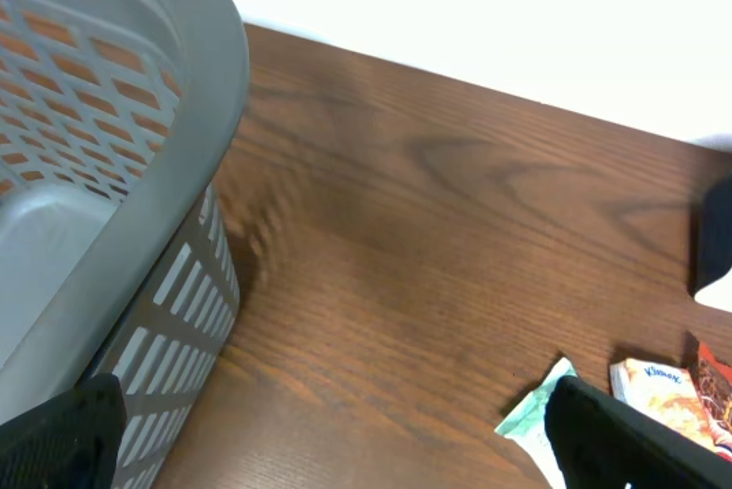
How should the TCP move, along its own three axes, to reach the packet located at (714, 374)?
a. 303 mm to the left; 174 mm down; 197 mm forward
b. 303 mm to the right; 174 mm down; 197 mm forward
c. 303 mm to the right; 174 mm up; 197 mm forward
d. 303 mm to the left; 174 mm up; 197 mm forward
b.
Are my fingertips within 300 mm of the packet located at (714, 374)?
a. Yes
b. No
b.
